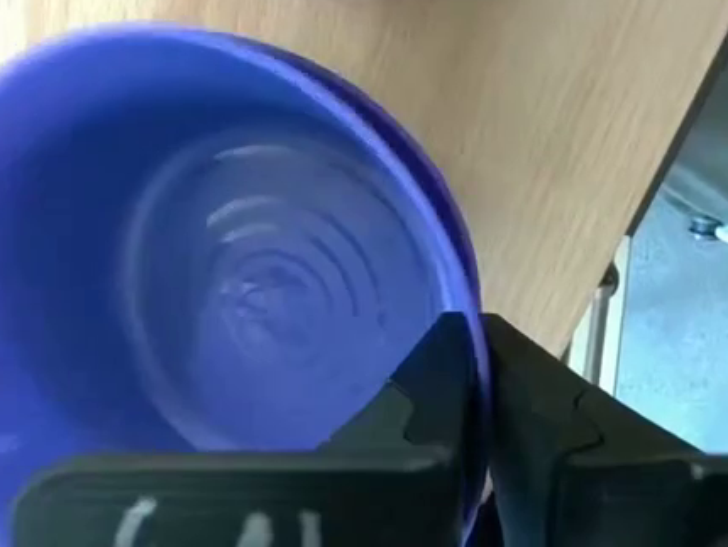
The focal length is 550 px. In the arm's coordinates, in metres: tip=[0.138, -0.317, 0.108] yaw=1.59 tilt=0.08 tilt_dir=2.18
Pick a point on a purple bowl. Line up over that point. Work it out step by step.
Purple bowl: at (187, 276)
Spot straight below the gripper: (448, 252)
Error right in the picture ≈ -0.072 m
Error up in the picture ≈ 0.000 m
Picture right, in the arm's axes = (cos(yaw), sin(yaw)) = (cos(1.59), sin(1.59)) = (-0.019, 1.000)
Picture up, in the arm's axes = (-sin(yaw), cos(yaw)) = (-1.000, -0.019)
Move = error right * picture right + error up * picture up = -0.072 * (-0.019, 1.000) + 0.000 * (-1.000, -0.019) = (0.001, -0.072) m
New position = tip + move = (0.138, -0.317) + (0.001, -0.072) = (0.139, -0.389) m
Length of the move = sqrt(0.001^2 + (-0.072)^2) = 0.072 m
Lined up already (within 0.02 m)? 0.072 >= 0.02, so no
